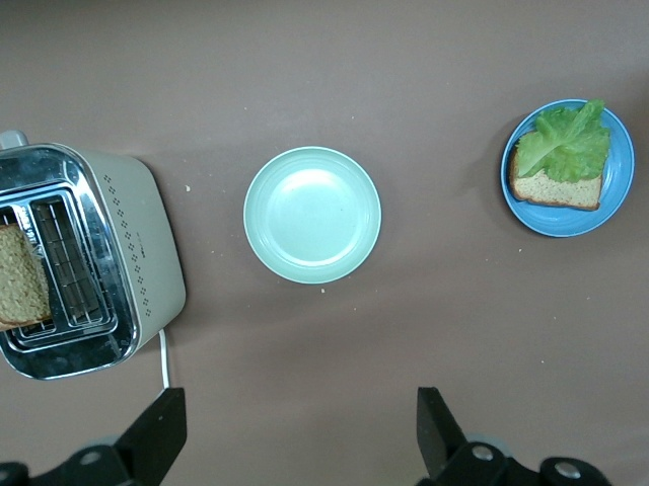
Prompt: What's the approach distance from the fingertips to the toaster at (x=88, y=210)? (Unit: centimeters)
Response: 24.8 cm

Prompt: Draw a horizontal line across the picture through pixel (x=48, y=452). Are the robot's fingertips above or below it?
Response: above

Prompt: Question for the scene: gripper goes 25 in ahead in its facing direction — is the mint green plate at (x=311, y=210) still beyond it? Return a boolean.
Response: false

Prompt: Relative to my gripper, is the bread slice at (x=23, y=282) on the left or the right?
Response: left

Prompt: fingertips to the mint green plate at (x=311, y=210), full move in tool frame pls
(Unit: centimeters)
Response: left by 1.4 cm, up by 8.0 cm and forward by 42.7 cm

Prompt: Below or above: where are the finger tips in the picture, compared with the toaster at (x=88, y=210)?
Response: below

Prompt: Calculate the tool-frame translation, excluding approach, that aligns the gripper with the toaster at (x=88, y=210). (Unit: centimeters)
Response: left by 23.8 cm and up by 7.9 cm

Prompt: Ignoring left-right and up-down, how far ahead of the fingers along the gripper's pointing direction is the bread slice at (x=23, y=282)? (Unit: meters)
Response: 0.245 m

